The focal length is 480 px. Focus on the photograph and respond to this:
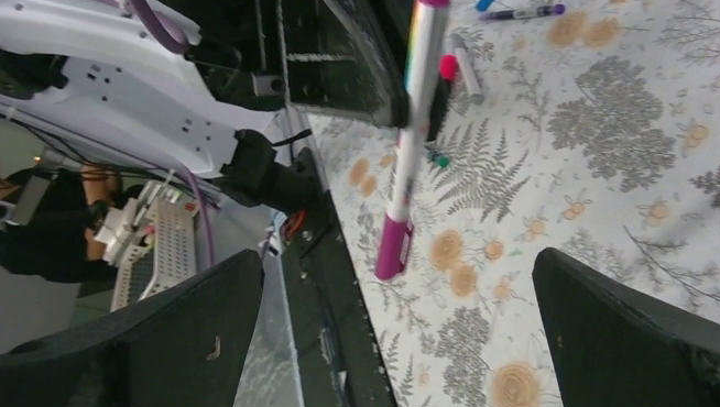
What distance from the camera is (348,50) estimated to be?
186 mm

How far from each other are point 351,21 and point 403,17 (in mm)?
22

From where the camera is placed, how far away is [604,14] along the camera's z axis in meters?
0.40

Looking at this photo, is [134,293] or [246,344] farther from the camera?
[134,293]

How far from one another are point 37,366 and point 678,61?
407 mm

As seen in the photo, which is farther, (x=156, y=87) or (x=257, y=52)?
(x=156, y=87)

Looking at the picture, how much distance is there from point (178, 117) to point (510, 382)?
0.44m

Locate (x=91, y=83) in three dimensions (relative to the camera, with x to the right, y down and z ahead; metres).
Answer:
(-0.260, -0.118, 0.484)

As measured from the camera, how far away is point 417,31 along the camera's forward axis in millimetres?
146

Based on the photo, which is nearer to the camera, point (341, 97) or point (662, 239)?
point (341, 97)

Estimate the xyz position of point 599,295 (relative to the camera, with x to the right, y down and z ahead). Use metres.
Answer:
(0.050, 0.019, 0.096)

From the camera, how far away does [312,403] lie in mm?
516

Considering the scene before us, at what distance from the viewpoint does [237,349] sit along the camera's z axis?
128 mm

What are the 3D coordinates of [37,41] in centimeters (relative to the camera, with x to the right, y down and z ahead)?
(-25.3, -12.8, 39.4)

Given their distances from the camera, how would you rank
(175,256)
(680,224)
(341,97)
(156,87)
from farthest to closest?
(175,256), (156,87), (680,224), (341,97)

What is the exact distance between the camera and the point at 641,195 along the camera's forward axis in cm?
31.7

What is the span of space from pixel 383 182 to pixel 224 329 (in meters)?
0.47

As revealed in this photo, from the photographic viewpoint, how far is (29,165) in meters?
0.93

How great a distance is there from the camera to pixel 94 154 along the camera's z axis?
91.9 centimetres

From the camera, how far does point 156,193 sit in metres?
1.08

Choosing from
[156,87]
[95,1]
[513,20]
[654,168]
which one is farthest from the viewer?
[156,87]

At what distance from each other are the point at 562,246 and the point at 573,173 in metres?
0.06

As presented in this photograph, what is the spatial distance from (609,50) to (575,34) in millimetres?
47
